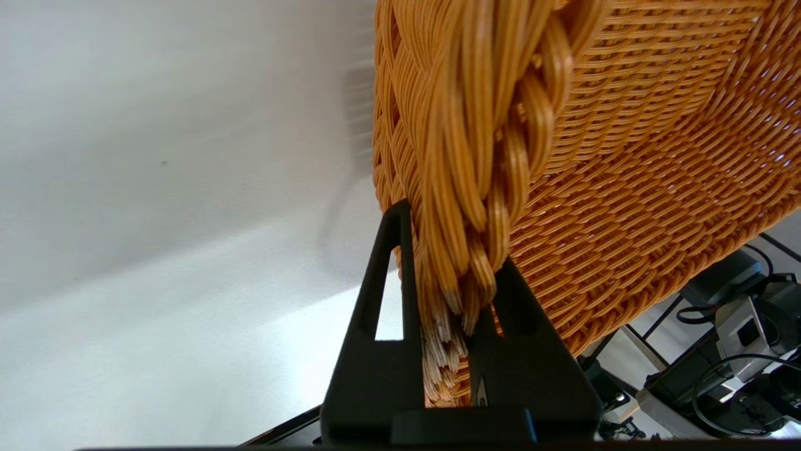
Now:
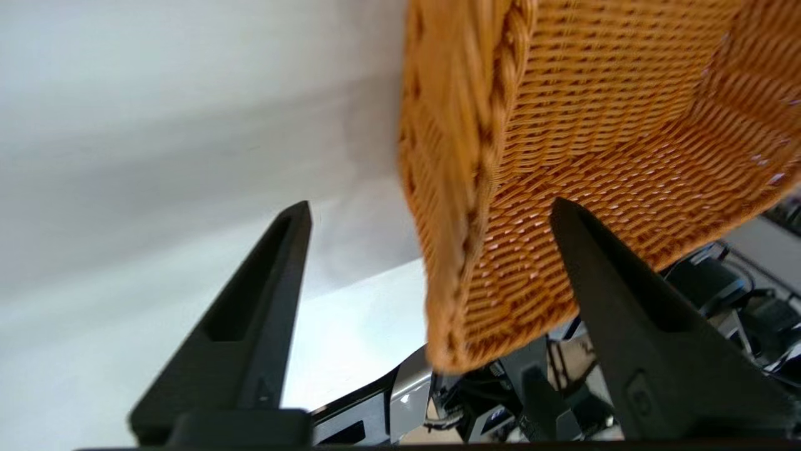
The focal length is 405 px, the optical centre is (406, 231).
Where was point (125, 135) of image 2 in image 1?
[35, 144]
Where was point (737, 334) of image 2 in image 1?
[753, 322]
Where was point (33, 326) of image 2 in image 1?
out of view
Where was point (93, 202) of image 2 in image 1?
[11, 220]
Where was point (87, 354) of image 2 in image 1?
[39, 375]
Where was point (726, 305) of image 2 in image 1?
[741, 291]
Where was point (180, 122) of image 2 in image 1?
[102, 127]
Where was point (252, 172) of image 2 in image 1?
[199, 178]
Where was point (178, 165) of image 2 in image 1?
[108, 174]
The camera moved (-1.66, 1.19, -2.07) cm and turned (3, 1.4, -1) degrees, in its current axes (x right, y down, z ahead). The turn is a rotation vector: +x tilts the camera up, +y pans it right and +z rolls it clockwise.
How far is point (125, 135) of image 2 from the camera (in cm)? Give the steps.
In image 1: (35, 144)
Lens distortion: small
With the camera's turn undone = (35, 144) rotated by (-3, -1.4, 1) degrees = (22, 158)
Disparity in x = 22 − 125 = -103 px
Pixels from centre = 22 − 406 = -384 px
Depth = (focal length × move right − pixels from centre × move ahead) ÷ disparity = (405 × (-1.66) − (-384) × (-2.07)) ÷ (-103) = (-672.3 − 794.88) ÷ (-103) = -1467.18 ÷ (-103) = 14.2 cm
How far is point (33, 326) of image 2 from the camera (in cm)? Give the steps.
In image 1: out of view, so can't triangulate
Depth by eye ≈ 17.1 cm
